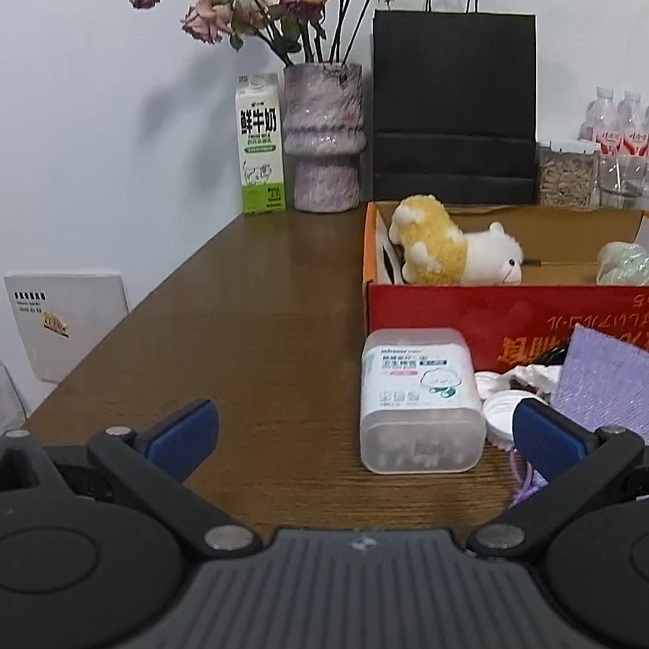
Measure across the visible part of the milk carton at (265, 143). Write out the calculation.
Actual size ≈ 7.2 cm
Endpoints: (237, 145), (281, 142)
Apparent size = √((281 − 237)² + (145 − 142)²) = 44 px
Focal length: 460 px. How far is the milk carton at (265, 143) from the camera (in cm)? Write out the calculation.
Depth = focal length × actual size ÷ apparent size = 460 × 7.2 ÷ 44 = 75.3 cm
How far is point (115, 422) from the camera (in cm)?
26.9
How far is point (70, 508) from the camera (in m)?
0.057
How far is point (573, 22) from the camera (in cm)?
67.3
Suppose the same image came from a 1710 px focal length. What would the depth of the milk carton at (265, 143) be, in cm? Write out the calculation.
Depth = focal length × actual size ÷ apparent size = 1710 × 7.2 ÷ 44 = 279.8 cm
